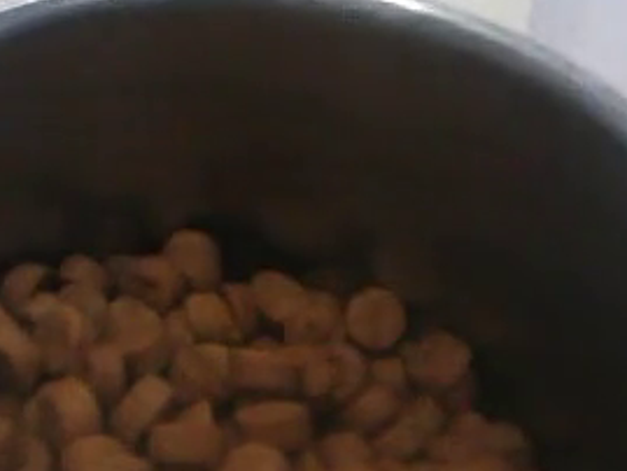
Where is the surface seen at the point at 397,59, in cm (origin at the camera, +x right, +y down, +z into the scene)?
(0.9, -1.8, 11.9)

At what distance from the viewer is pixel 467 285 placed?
0.434 feet

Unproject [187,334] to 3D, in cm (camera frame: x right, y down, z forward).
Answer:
(-1.4, 1.1, 12.3)

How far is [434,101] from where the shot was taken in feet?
0.394

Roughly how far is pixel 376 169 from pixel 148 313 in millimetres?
30

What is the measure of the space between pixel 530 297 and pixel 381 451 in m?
0.023

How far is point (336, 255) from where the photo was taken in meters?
0.138

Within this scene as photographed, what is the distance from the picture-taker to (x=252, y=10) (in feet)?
0.387

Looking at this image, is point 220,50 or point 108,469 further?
point 220,50

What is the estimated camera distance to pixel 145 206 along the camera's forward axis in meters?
0.131

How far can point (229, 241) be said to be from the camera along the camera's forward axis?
137mm

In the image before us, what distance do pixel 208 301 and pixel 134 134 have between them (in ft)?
0.066

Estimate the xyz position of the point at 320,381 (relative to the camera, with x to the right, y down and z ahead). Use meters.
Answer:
(0.001, 0.015, 0.122)

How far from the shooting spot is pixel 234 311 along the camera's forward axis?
12.9 centimetres

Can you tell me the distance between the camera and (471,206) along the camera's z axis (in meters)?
0.125

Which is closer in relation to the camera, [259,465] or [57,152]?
[259,465]

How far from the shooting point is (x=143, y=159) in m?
0.127

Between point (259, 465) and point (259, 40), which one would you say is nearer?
point (259, 465)

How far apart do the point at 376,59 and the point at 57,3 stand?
0.109 ft

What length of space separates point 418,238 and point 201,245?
0.025 metres
